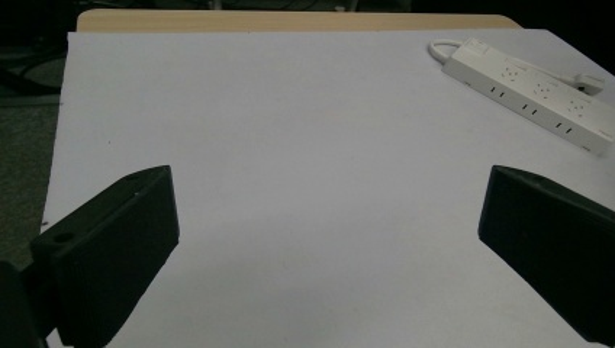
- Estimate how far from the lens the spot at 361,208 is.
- approximately 25.9 cm
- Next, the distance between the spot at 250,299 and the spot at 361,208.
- approximately 11.4 cm
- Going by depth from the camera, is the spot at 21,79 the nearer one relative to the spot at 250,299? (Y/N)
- N
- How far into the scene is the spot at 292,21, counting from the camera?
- approximately 46.9 cm
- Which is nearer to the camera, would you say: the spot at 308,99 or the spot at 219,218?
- the spot at 219,218
